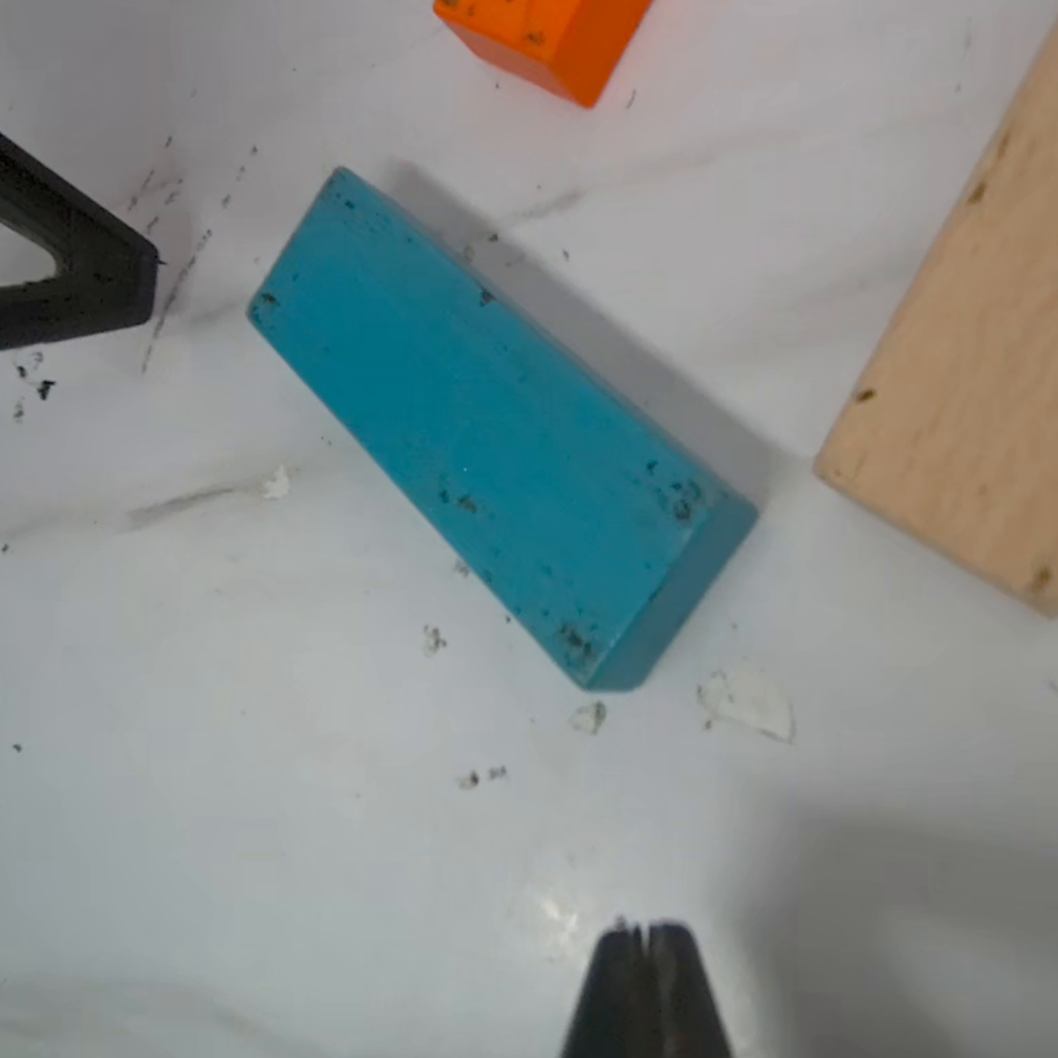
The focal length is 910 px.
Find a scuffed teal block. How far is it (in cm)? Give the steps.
Position in the image: (581, 512)
Edge pixels: (419, 508), (556, 344)
Span in pixels = sqrt((556 - 419)^2 + (508 - 344)^2) = 214 px
Actual span: about 2.9 cm
Distance from the camera = focal length * actual span / span in pixels = 910 * 2.9 / 214 = 12.3 cm
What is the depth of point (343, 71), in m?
0.179
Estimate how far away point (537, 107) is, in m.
0.155
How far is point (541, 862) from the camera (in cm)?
12.6
